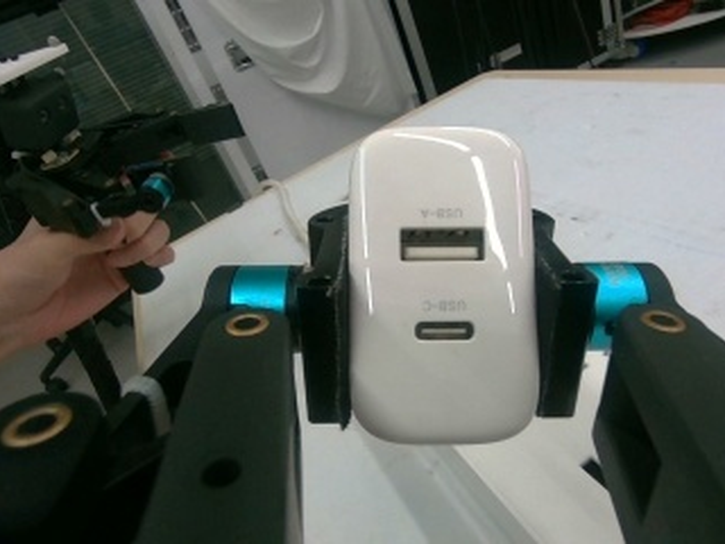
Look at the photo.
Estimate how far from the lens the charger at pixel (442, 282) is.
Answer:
The camera is separated from the charger at pixel (442, 282) by 9.0 cm.
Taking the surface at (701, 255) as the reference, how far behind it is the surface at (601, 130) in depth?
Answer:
Measured from the camera, the surface at (601, 130) sits behind the surface at (701, 255) by 15.8 cm.
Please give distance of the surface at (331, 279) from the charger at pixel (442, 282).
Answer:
A string stretched from the surface at (331, 279) to the charger at pixel (442, 282) would measure 2.1 cm.
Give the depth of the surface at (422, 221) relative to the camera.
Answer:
The range from the camera to the surface at (422, 221) is 9.2 cm.
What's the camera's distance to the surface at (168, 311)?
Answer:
The distance between the lens and the surface at (168, 311) is 44.0 cm.
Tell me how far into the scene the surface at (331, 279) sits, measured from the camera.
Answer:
The picture puts the surface at (331, 279) at a depth of 8.5 cm.
